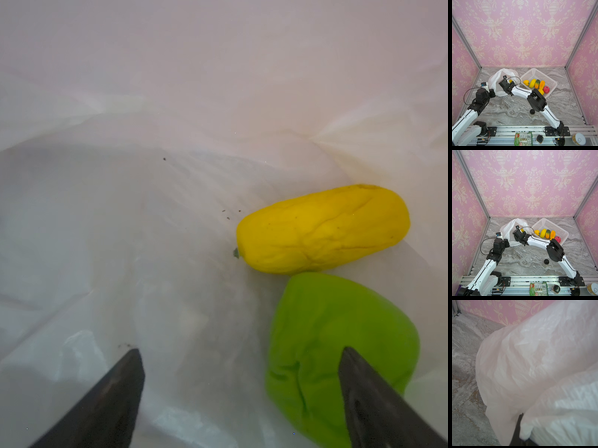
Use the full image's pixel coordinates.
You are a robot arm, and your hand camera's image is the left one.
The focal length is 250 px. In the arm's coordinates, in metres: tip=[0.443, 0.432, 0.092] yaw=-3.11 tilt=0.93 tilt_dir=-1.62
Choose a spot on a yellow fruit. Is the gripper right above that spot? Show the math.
Yellow fruit: at (323, 228)
Spot straight below the gripper: (224, 357)
Offset right in the image ≈ 0.057 m
Offset up in the image ≈ 0.066 m
Image right, in the arm's axes = (cos(yaw), sin(yaw)) = (cos(-3.11), sin(-3.11)) = (-1.000, -0.032)
Image up, in the arm's axes = (-sin(yaw), cos(yaw)) = (0.032, -1.000)
Move = offset right * image right + offset up * image up = 0.057 * (-1.000, -0.032) + 0.066 * (0.032, -1.000) = (-0.055, -0.068) m
Goal = tip + move = (0.443, 0.432) + (-0.055, -0.068) = (0.388, 0.364) m
Length of the move = sqrt((-0.055)^2 + (-0.068)^2) = 0.087 m
Lined up (within 0.02 m)? 0.087 >= 0.02, so no
